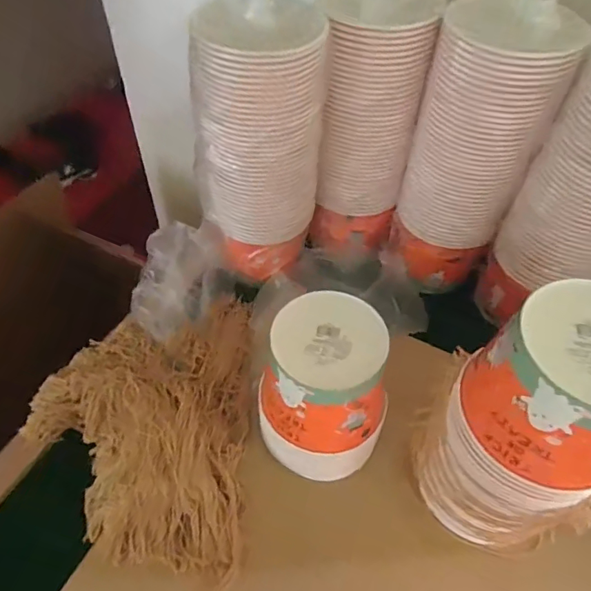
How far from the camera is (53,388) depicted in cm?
70.3

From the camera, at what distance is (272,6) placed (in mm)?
566

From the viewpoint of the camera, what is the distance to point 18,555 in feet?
2.11

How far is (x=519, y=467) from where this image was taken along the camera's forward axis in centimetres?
46.0

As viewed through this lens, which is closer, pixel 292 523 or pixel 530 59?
pixel 530 59

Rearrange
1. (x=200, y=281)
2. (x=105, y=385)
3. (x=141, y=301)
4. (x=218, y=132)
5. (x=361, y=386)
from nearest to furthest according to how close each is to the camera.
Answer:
(x=361, y=386)
(x=218, y=132)
(x=105, y=385)
(x=141, y=301)
(x=200, y=281)

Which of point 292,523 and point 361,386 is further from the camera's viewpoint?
point 292,523

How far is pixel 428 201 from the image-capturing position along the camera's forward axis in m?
0.71

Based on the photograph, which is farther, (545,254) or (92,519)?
(545,254)

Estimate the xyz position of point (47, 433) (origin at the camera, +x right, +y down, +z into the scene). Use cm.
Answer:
(-34.1, 18.9, 67.5)

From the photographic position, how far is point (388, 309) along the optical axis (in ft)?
2.51

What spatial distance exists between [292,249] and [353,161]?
174mm

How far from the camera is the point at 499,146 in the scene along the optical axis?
0.62 m

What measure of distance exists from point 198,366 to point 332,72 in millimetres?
435

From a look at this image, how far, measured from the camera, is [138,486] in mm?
608

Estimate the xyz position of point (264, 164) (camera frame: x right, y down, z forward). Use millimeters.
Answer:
(-41, -172, 645)

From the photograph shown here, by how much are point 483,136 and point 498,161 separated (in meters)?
0.04

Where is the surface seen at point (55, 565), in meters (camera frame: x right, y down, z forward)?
(-0.317, 0.356, 0.653)

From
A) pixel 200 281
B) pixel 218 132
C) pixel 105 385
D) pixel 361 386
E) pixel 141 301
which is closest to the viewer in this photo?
pixel 361 386

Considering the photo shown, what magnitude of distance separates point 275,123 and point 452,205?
0.28m

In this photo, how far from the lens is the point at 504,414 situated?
0.45 meters

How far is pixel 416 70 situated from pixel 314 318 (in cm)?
35.5

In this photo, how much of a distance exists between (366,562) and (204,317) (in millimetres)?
417
